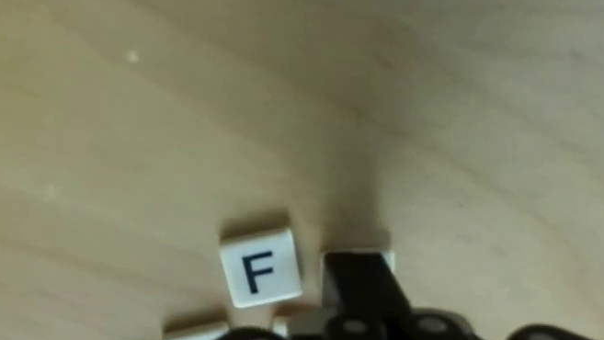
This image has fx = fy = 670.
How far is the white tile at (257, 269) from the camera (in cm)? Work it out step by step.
Physical span ≈ 1.9 cm
Endpoints: (225, 276), (298, 261)
Span in the image = √((298 - 225)² + (276 - 261)²) = 75 px
Depth = focal length · physical span / span in the image = 670 · 1.9 / 75 = 17.0 cm
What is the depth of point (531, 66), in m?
0.157
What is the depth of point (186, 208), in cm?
16.9
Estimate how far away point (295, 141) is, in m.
0.163
